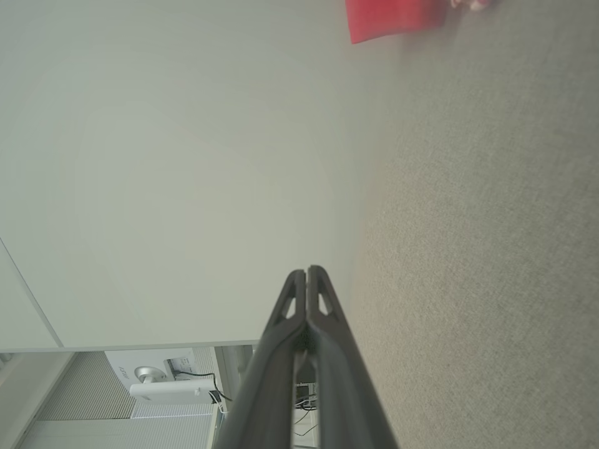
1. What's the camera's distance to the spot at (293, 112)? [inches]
27.6 inches
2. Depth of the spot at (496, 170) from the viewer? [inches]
6.9 inches
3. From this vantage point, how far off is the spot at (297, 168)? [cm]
78.0 centimetres
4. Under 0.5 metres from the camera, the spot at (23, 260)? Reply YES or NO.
NO
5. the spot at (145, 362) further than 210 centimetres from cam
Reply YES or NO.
NO
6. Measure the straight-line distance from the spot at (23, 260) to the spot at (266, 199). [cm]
68.7 centimetres
